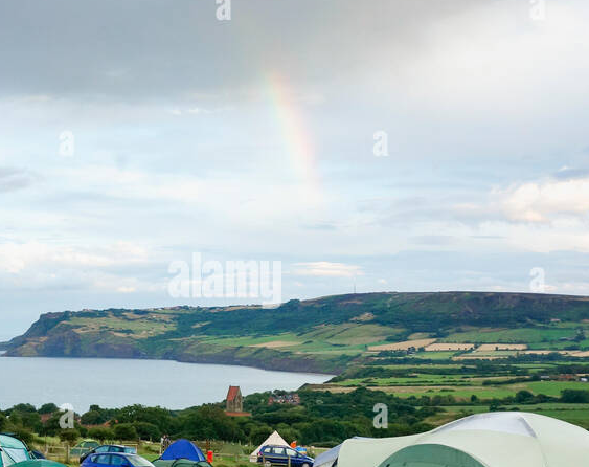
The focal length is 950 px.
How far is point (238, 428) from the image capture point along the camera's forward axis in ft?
237

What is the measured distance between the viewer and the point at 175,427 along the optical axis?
227 feet

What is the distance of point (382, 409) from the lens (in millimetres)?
49345

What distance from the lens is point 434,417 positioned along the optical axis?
7954cm

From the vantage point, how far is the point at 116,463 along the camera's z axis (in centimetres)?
3338

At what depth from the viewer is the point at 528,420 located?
1302 centimetres

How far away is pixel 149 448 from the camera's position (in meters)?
53.8

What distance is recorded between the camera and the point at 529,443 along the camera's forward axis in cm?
1243

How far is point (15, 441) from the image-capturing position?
29.7 m
